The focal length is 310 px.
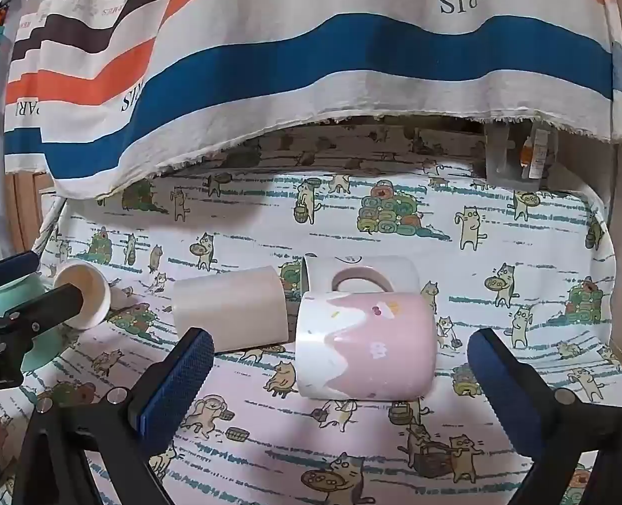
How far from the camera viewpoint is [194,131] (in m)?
0.280

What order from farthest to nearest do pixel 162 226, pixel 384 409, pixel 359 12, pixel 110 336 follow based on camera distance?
pixel 162 226 > pixel 110 336 > pixel 359 12 > pixel 384 409

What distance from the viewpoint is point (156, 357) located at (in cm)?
26.1

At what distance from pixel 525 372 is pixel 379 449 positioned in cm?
14.1

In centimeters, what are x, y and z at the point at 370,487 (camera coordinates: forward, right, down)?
(14.2, 3.1, 14.2)

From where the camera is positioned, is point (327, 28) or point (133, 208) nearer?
point (327, 28)

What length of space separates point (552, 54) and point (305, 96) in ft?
0.898

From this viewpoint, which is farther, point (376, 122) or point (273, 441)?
point (376, 122)

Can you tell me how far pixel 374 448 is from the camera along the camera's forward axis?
0.560ft

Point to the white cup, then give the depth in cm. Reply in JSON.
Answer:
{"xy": [404, 276], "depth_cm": 28.6}

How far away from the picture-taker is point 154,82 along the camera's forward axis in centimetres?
27.0

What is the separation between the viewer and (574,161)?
11.93 inches

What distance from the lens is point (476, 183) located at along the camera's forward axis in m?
0.315

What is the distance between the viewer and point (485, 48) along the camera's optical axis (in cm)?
23.8

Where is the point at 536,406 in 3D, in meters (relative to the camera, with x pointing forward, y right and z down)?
(0.054, 0.055, 0.040)

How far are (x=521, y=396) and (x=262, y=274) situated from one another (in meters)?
0.245

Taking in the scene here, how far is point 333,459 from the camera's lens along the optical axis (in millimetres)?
165

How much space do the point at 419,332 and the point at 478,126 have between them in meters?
0.415

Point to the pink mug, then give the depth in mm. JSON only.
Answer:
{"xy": [366, 345], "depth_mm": 182}
